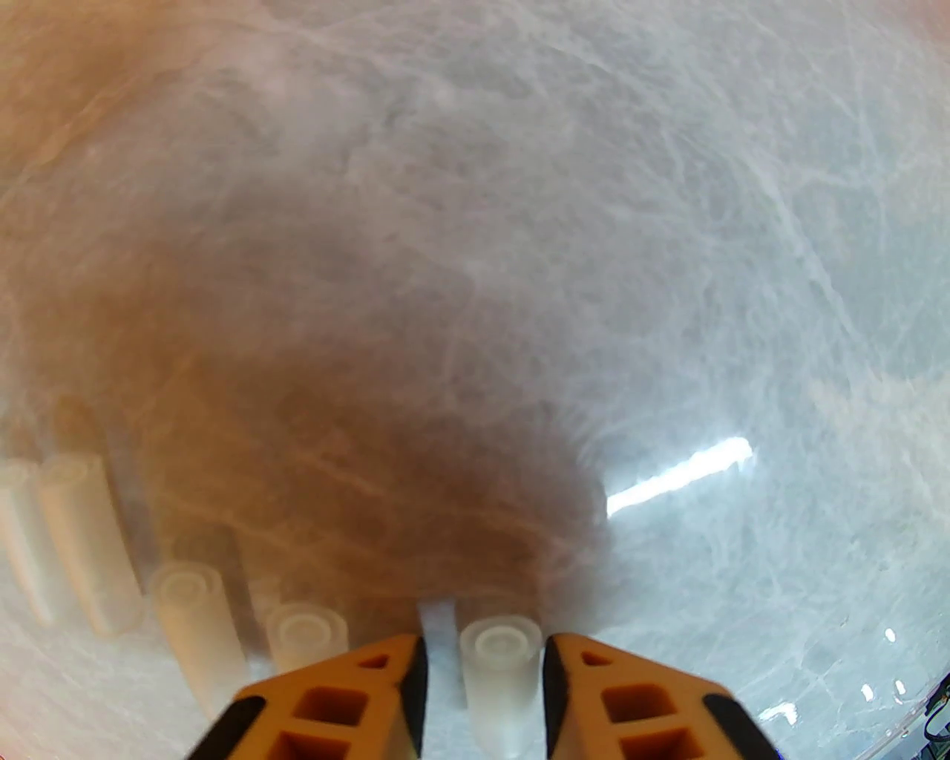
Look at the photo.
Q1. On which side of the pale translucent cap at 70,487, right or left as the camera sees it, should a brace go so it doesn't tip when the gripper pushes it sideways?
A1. left

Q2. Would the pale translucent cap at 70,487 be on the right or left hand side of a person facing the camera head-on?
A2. right

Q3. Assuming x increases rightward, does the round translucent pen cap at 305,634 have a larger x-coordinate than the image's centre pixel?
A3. no

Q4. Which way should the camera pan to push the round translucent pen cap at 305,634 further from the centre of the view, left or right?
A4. right

